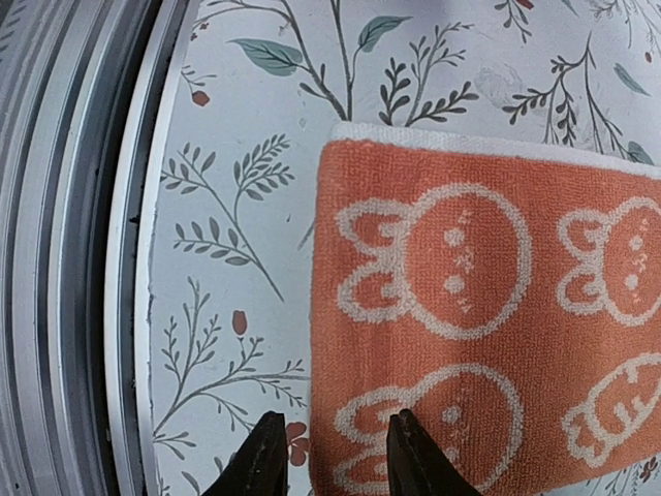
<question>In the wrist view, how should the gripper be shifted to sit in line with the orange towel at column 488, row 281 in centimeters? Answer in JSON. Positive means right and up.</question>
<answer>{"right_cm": 4.9, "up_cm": 3.2}</answer>
